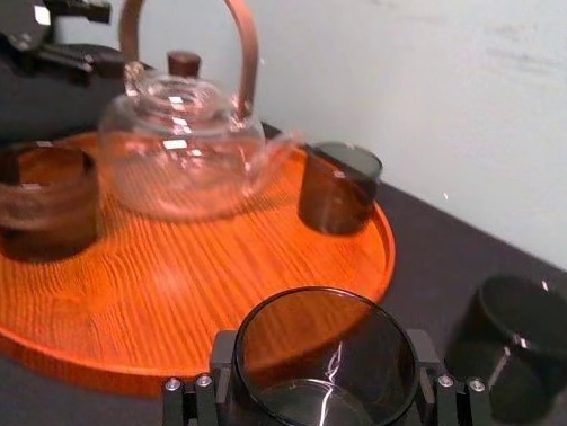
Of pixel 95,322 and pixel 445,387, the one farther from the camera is pixel 95,322.
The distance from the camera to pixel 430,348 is 16.4 centimetres.
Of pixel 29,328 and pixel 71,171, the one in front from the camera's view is pixel 29,328.
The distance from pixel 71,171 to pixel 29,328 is 12.3 centimetres.
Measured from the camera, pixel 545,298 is 26.9 centimetres away.
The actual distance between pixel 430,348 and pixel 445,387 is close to 1.8 centimetres.
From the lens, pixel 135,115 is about 35.1 centimetres away.
